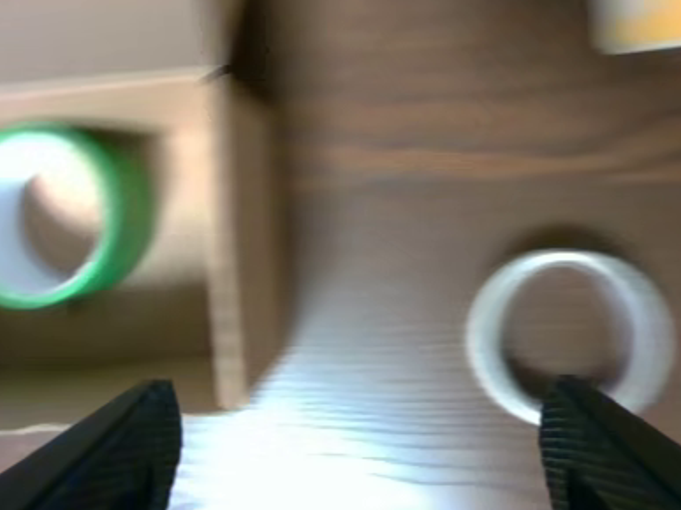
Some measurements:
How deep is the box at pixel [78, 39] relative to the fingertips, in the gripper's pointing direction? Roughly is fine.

Looks like 7 inches.

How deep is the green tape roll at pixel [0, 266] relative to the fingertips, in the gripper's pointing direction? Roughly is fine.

Looks like 7 inches.

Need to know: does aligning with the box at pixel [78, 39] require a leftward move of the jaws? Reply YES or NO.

YES.

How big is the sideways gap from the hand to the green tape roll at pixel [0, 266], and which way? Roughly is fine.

Roughly 8 inches to the left.

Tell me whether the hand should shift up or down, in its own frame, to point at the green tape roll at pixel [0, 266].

Move down.

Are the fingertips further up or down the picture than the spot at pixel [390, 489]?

The fingertips are further up in the picture.

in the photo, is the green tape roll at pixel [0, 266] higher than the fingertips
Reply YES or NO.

YES.

